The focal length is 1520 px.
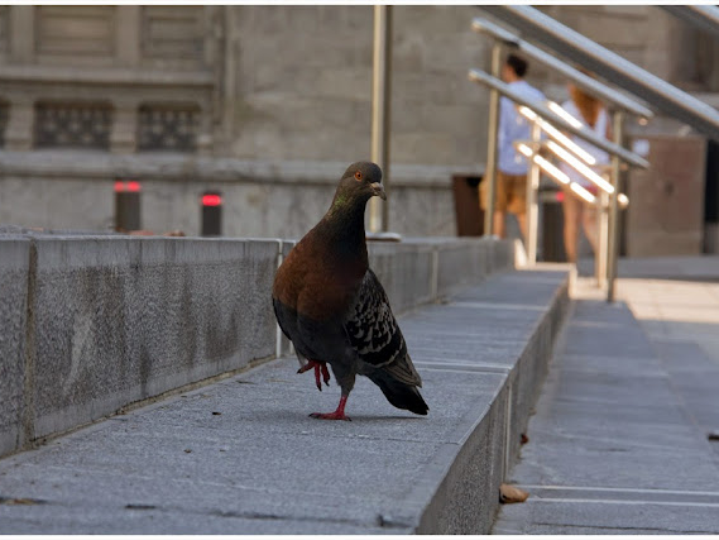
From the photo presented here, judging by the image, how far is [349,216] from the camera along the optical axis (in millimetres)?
3758

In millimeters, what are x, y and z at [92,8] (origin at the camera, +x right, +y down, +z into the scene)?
(-3713, -3642, 21161)

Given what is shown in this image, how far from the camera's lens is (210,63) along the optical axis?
838 inches

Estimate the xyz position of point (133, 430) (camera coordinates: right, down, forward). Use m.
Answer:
(-0.53, 0.38, 3.58)

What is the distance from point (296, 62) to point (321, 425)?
58.2 ft

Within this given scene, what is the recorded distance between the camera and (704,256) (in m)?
26.3

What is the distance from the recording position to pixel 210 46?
2124cm

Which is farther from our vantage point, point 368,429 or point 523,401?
point 523,401

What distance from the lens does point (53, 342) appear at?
11.2 feet

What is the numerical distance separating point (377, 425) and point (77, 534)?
4.97 feet

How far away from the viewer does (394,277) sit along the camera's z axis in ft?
24.9

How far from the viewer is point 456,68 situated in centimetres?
2116

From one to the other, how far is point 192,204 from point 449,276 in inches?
434

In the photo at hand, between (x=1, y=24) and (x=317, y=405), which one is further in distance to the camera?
(x=1, y=24)

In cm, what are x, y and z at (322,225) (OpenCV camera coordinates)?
(-9, -11, 378)

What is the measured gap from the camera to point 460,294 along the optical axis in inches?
407

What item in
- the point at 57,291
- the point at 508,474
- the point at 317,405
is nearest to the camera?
the point at 57,291

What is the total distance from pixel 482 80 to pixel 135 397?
29.5ft

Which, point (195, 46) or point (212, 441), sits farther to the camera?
point (195, 46)

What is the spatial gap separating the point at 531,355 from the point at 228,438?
336 centimetres

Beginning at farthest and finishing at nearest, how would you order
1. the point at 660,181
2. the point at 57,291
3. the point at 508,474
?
the point at 660,181
the point at 508,474
the point at 57,291

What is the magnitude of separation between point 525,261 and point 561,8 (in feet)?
23.2

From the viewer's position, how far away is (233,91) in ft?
69.6
